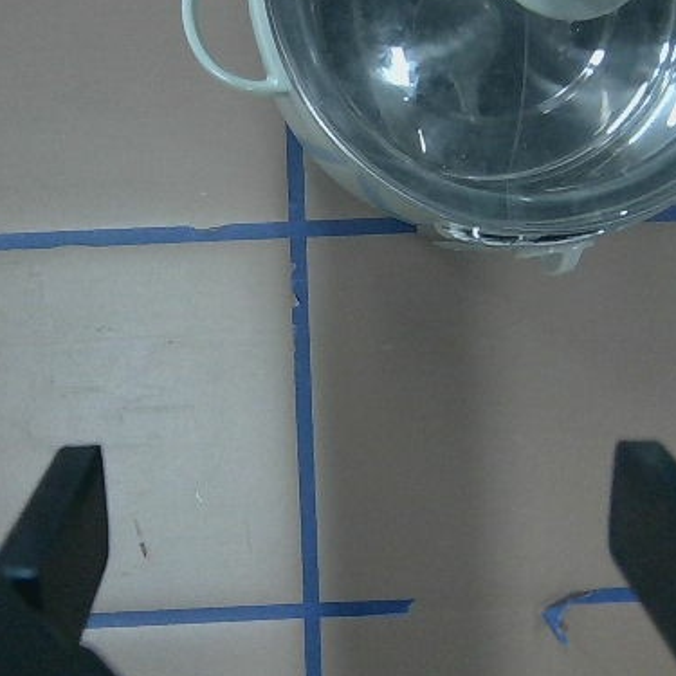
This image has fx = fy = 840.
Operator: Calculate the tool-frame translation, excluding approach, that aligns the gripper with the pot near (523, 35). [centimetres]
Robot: 9.9 centimeters to the right, 9.6 centimeters up
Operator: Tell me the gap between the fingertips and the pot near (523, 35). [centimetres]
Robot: Approximately 33.5 centimeters
